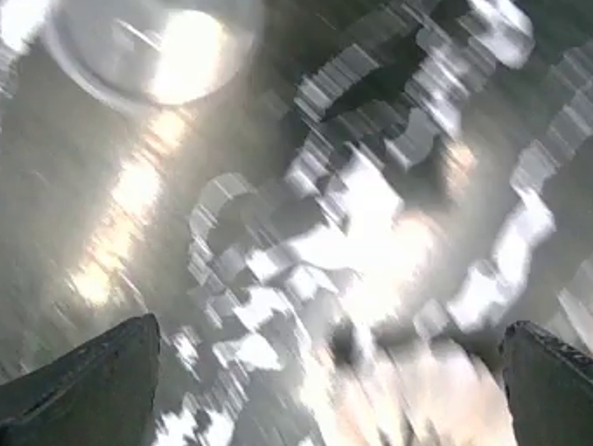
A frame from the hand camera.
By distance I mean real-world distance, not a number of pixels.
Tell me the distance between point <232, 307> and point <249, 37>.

~0.093 meters.

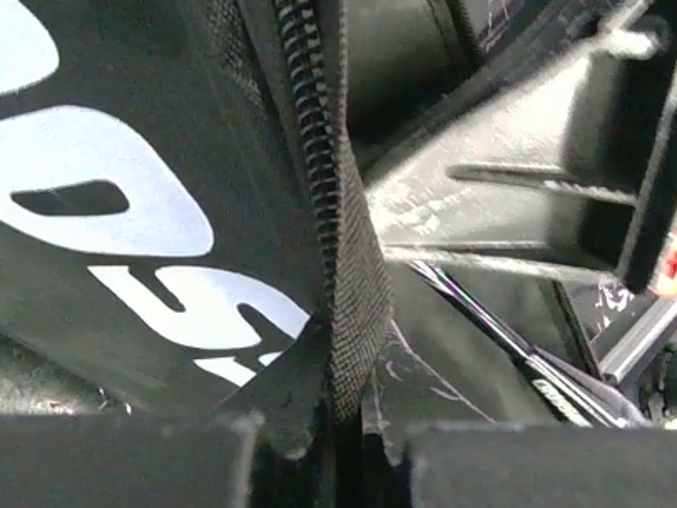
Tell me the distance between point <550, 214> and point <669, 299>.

~0.516 meters.

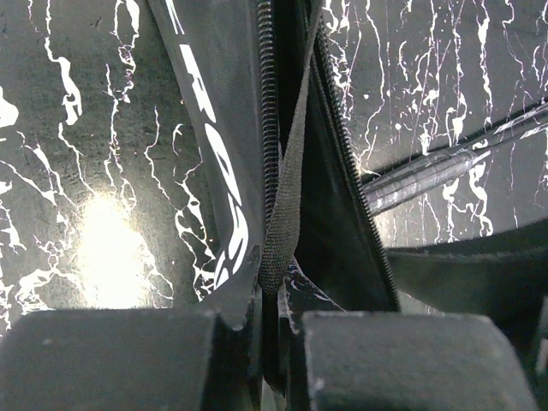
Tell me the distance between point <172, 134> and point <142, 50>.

~0.073 meters.

